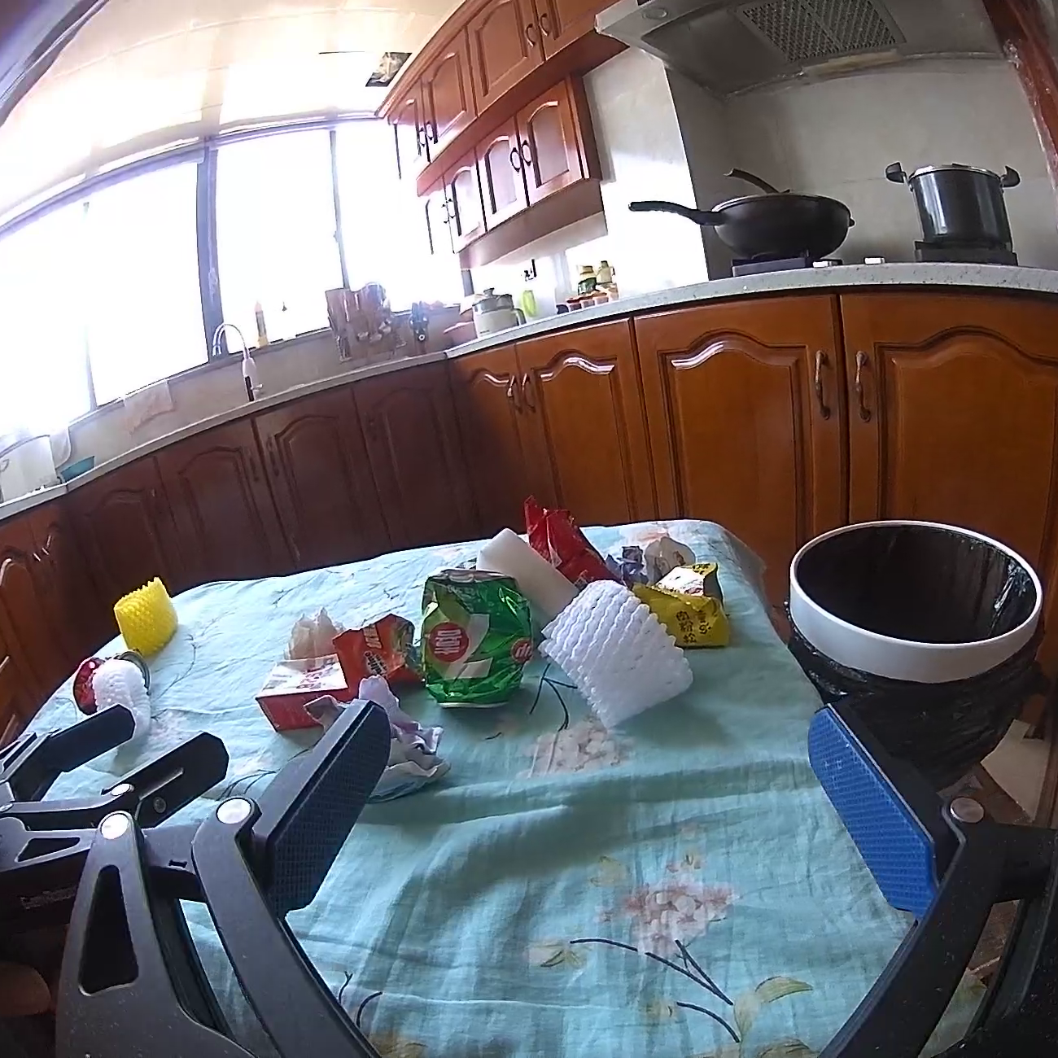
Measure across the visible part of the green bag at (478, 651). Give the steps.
True size ≈ 8.3 cm
Edges: (478, 570), (478, 706)
Size in the image = 706 - 570 = 136 px
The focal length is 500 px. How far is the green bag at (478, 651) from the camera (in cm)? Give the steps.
Depth = focal length · true size / size in the image = 500 · 8.3 / 136 = 30.5 cm
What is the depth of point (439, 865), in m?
0.188
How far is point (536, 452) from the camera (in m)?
1.420
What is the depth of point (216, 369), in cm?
144.1
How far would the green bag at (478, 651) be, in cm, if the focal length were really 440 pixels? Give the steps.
Depth = focal length · true size / size in the image = 440 · 8.3 / 136 = 26.9 cm
